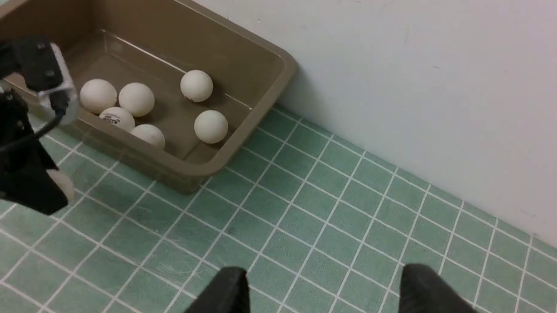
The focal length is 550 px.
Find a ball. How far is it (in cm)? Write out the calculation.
Position in the image: (212, 126)
Opposite edges: (194, 127), (227, 127)
Apparent size = 227 - 194 = 33 px
Real size ≈ 3.8 cm
Depth = focal length · real size / apparent size = 550 · 3.8 / 33 = 63.3 cm
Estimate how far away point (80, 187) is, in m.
0.588
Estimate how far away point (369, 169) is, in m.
0.712
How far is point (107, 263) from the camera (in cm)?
54.6
